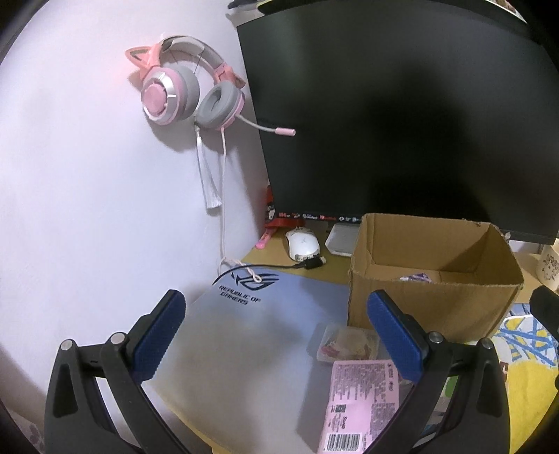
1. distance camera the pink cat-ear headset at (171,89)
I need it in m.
Roughly 0.219 m from the viewpoint.
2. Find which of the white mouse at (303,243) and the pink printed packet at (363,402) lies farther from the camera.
I think the white mouse.
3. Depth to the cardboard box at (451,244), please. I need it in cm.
Somewhere near 26.8 cm.
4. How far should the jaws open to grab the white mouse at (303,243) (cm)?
6.2 cm or so.
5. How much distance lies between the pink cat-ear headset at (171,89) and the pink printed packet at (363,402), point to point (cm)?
Somewhere around 41.4 cm.
